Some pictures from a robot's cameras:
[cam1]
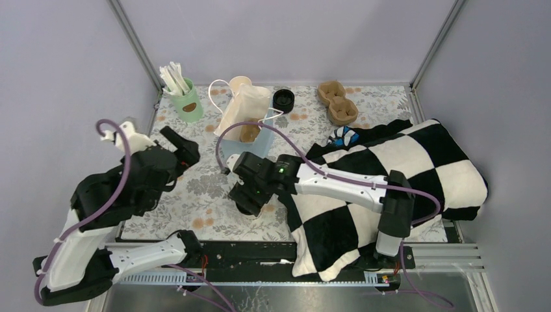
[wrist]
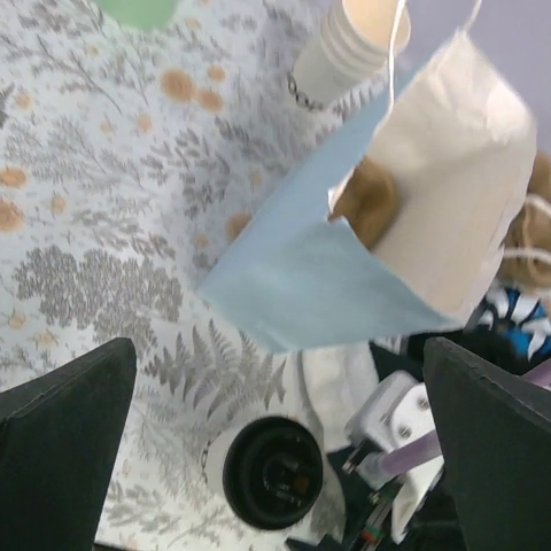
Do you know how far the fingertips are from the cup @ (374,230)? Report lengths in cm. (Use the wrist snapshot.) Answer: 41 cm
